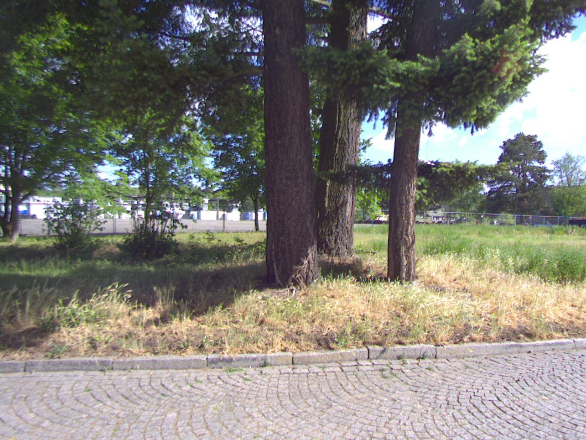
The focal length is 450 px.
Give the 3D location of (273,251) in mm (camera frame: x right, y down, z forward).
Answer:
(-287, 444, 6735)

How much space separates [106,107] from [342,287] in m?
3.84

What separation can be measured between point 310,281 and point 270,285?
598 millimetres

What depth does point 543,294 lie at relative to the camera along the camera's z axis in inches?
271

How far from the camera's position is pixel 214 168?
2406cm

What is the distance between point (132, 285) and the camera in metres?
7.12

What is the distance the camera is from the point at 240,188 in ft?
37.8

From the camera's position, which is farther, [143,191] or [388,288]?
[143,191]

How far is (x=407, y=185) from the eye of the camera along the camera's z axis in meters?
7.36

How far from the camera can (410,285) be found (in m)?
7.11

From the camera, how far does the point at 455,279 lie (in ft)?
26.7

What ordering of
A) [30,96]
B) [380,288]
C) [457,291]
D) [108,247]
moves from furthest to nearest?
[108,247]
[30,96]
[380,288]
[457,291]

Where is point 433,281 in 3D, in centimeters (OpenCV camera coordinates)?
(242, 102, 775)

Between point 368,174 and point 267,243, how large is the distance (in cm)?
253

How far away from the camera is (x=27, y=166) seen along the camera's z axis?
1735cm

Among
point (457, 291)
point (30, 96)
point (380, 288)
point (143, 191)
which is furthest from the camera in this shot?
point (143, 191)

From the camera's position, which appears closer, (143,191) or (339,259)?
(339,259)

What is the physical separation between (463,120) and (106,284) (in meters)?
5.87

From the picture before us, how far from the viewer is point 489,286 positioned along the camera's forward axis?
759cm

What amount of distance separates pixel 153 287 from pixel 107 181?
1721cm

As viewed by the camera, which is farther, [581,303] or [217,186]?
[217,186]

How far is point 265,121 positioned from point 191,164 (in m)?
17.0

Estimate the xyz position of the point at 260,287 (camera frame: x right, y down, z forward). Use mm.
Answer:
(-465, 946, 6600)
